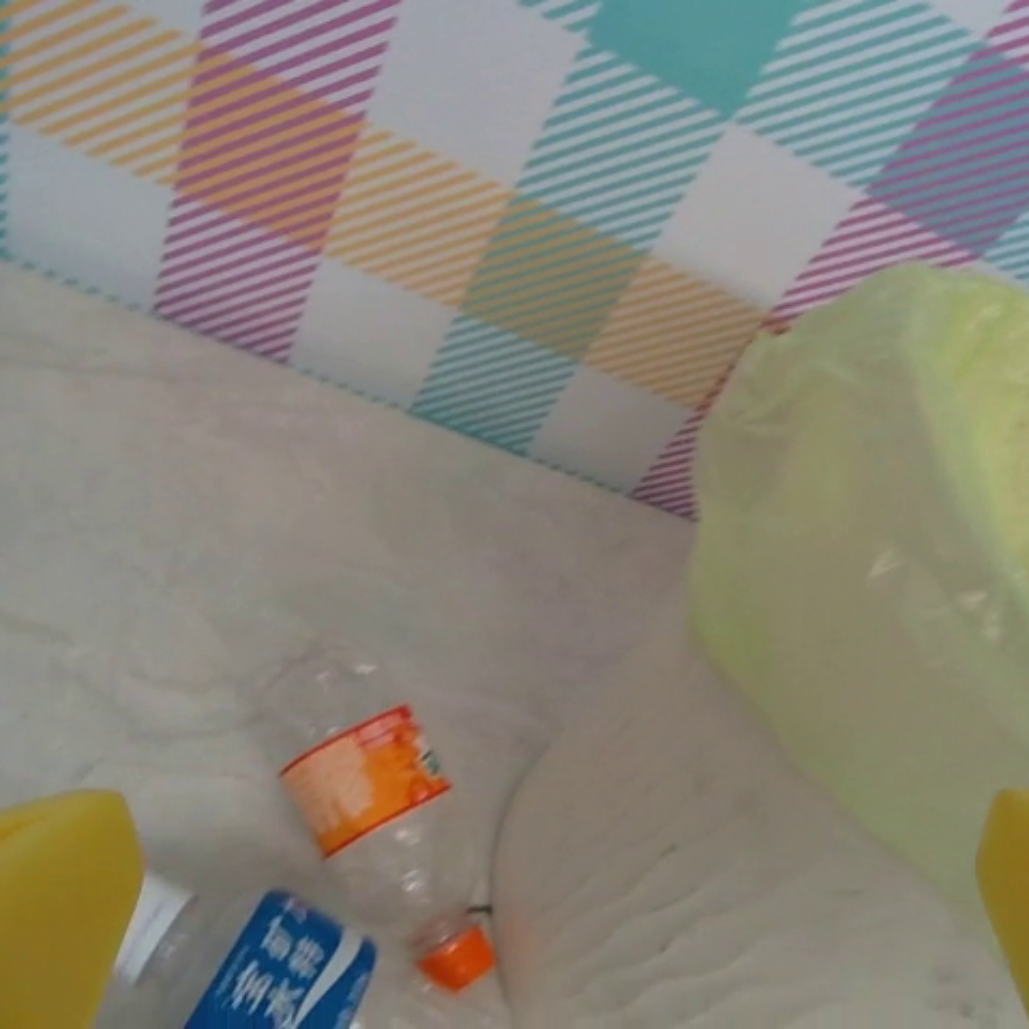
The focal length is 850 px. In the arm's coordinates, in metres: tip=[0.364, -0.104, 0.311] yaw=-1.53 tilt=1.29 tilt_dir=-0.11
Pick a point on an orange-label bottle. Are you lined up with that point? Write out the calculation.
Orange-label bottle: pixel (367, 783)
Going straight down, the gripper lands: below the image
Gap right in the image ≈ 0.037 m
Gap up in the image ≈ 0.129 m
Image right, in the arm's axes = (cos(yaw), sin(yaw)) = (cos(-1.53), sin(-1.53)) = (0.041, -0.999)
Image up, in the arm's axes = (-sin(yaw), cos(yaw)) = (0.999, 0.041)
Move = gap right × image right + gap up × image up = 0.037 × (0.041, -0.999) + 0.129 × (0.999, 0.041) = (0.130, -0.032) m
Goal = tip + move = (0.364, -0.104) + (0.130, -0.032) = (0.494, -0.136) m
Distance to move = √(0.130² + (-0.032)²) = 0.134 m
Lined up (within 0.02 m)? 0.134 ≥ 0.02, so no
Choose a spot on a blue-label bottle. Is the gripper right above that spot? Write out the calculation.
Blue-label bottle: pixel (286, 965)
Going straight down, the gripper lands: below the image
Gap right in the image ≈ 0.017 m
Gap up in the image ≈ 0.052 m
Image right, in the arm's axes = (cos(yaw), sin(yaw)) = (cos(-1.53), sin(-1.53)) = (0.041, -0.999)
Image up, in the arm's axes = (-sin(yaw), cos(yaw)) = (0.999, 0.041)
Move = gap right × image right + gap up × image up = 0.017 × (0.041, -0.999) + 0.052 × (0.999, 0.041) = (0.053, -0.015) m
Goal = tip + move = (0.364, -0.104) + (0.053, -0.015) = (0.417, -0.119) m
Distance to move = √(0.053² + (-0.015)²) = 0.055 m
Lined up (within 0.02 m)? 0.055 ≥ 0.02, so no
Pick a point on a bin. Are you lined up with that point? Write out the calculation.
Bin: pixel (993, 579)
Going straight down, the gripper lands: below the image
Gap right in the image ≈ 0.088 m
Gap up in the image ≈ 0.062 m
Image right, in the arm's axes = (cos(yaw), sin(yaw)) = (cos(-1.53), sin(-1.53)) = (0.041, -0.999)
Image up, in the arm's axes = (-sin(yaw), cos(yaw)) = (0.999, 0.041)
Move = gap right × image right + gap up × image up = 0.088 × (0.041, -0.999) + 0.062 × (0.999, 0.041) = (0.066, -0.085) m
Goal = tip + move = (0.364, -0.104) + (0.066, -0.085) = (0.430, -0.189) m
Distance to move = √(0.066² + (-0.085)²) = 0.108 m
Lined up (within 0.02 m)? 0.108 ≥ 0.02, so no
